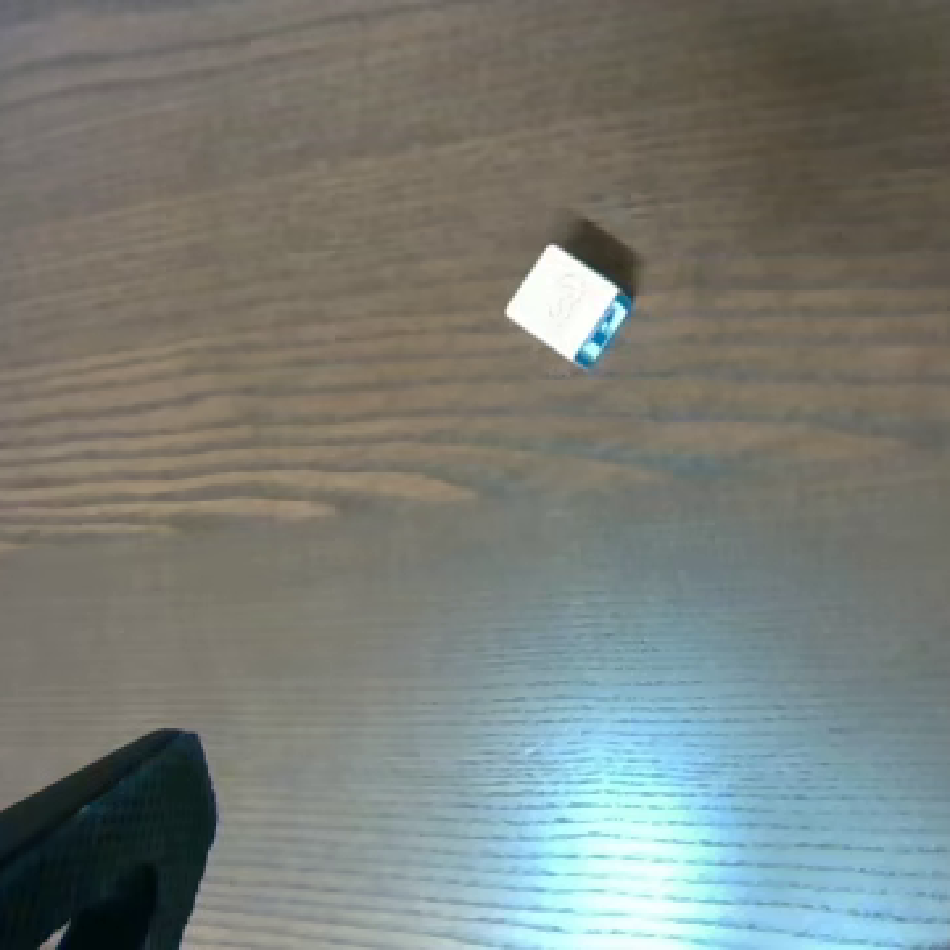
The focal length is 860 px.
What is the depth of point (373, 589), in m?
0.345
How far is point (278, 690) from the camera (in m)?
0.354
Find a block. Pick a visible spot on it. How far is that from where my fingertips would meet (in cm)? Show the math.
Where the fingertips would meet: pixel (586, 780), depth ≈ 9.5 cm
Block: pixel (568, 304), depth ≈ 29.7 cm
Ahead = object depth - fingertip depth = 29.7 - 9.5 = 20.2 cm
Right of the fingertips ≈ -0.8 cm
Down from the fingertips ≈ -9.3 cm
Total distance = √(ahead² + right² + down²) = √(20.2² + (-0.8)² + (-9.3)²) = 22.3 cm
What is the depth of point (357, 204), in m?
0.347
